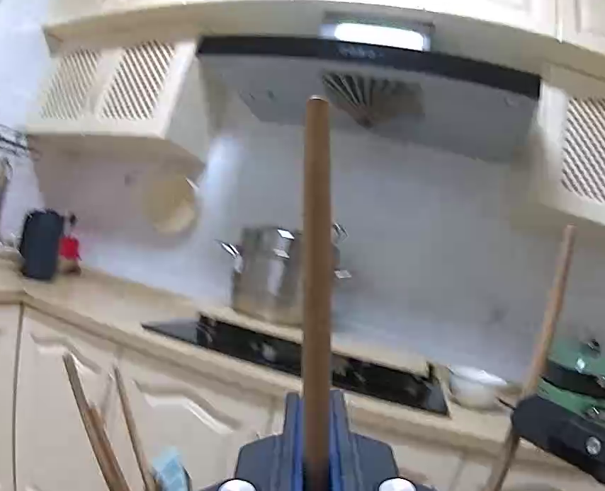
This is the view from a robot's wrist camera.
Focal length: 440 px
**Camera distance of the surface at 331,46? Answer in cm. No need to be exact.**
Around 96 centimeters.

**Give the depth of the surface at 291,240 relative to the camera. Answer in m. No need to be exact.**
Around 1.09 meters.

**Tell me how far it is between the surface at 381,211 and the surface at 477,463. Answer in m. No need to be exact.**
Around 0.85 meters.

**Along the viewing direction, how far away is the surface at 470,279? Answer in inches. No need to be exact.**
Around 50 inches.

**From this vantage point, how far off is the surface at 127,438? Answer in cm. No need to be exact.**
Around 90 centimeters.

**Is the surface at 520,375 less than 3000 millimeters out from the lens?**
Yes.

